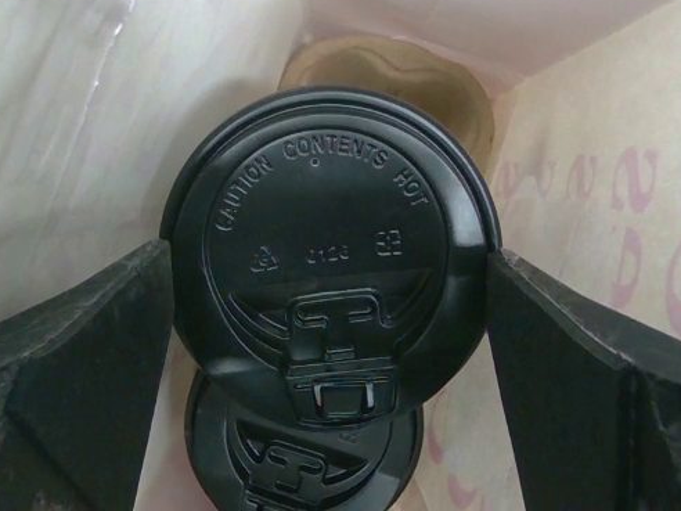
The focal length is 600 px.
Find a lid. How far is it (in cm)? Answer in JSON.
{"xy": [330, 227], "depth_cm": 14.0}
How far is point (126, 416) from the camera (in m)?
0.11
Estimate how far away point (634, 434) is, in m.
0.07
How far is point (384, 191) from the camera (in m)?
0.14
